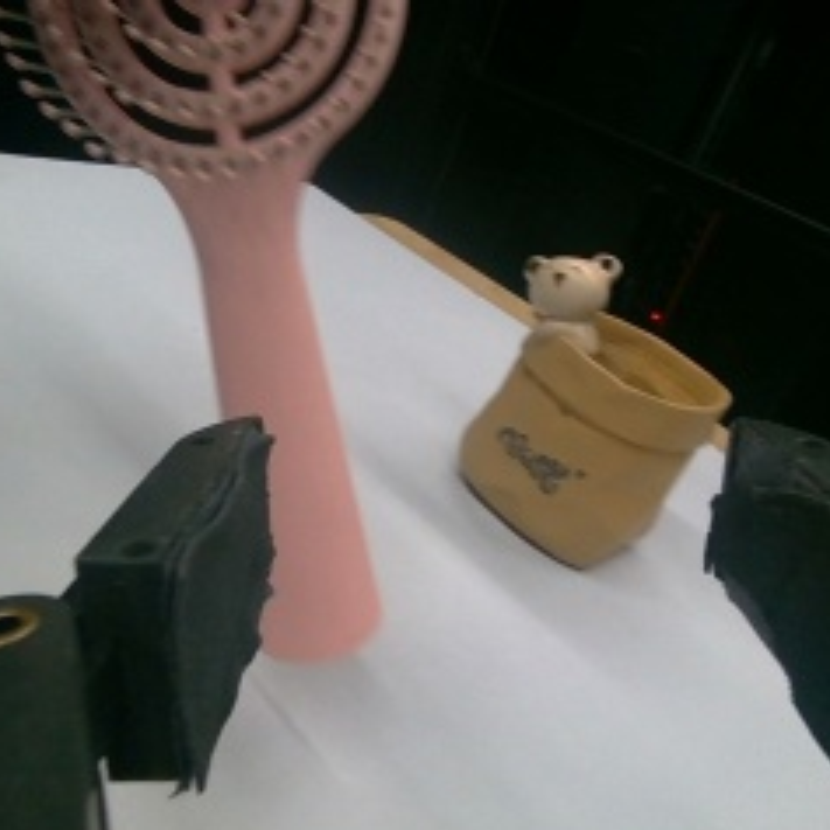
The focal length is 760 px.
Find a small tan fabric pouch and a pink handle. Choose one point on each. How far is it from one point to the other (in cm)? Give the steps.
Small tan fabric pouch: pixel (593, 425), depth: about 26.8 cm
Pink handle: pixel (320, 621), depth: about 18.6 cm
Offset across the image: about 9.7 cm
Depth offset = 26.8 - 18.6 = 8.2 cm
Distance = sqrt(offset across the image^2 + depth offset^2) = sqrt(9.7^2 + 8.2^2) = 12.7 cm
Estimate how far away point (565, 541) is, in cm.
28.6
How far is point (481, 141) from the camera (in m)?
1.803
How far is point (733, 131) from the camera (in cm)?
163.3
